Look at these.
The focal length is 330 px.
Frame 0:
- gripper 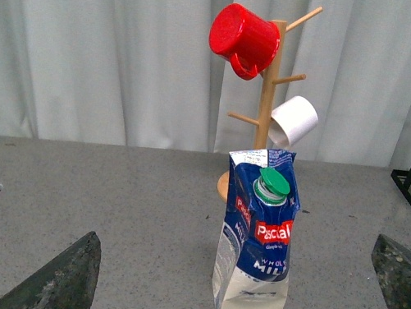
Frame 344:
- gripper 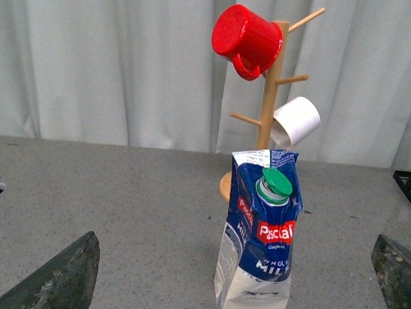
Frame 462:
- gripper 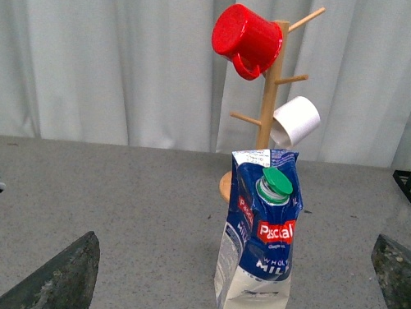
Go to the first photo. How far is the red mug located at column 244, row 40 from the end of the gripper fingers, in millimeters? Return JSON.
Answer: {"result_mm": 366}
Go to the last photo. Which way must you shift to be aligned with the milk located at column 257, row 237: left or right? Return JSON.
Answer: {"result": "right"}
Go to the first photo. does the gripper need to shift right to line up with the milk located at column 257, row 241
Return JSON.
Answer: {"result": true}
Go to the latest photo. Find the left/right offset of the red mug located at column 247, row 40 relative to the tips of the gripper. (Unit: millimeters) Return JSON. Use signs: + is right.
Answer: {"right_mm": 46}
